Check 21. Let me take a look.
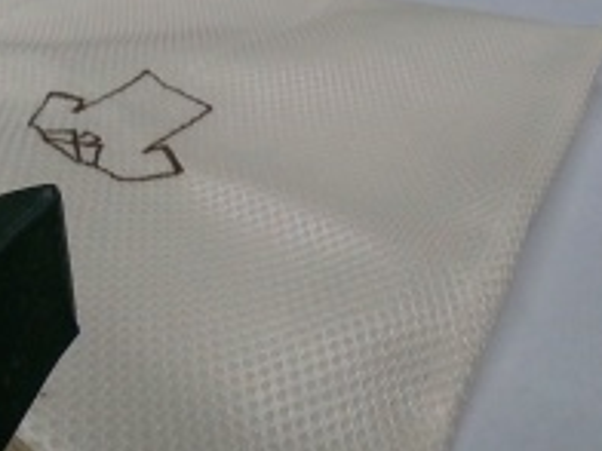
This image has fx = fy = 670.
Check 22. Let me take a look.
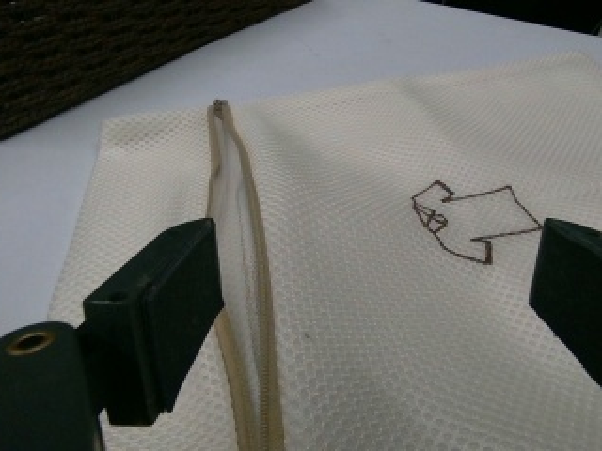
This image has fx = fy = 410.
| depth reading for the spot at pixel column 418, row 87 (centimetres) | 30 |
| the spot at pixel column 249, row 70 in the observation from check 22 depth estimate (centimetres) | 35 |
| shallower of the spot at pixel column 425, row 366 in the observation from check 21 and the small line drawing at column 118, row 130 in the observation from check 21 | spot at pixel column 425, row 366 in the observation from check 21 |
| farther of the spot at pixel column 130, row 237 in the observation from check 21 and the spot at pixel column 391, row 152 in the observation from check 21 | spot at pixel column 391, row 152 in the observation from check 21 |
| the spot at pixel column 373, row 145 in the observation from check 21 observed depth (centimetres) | 27 |
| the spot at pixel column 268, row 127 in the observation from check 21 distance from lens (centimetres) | 28 |
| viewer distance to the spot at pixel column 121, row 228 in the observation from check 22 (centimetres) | 22 |
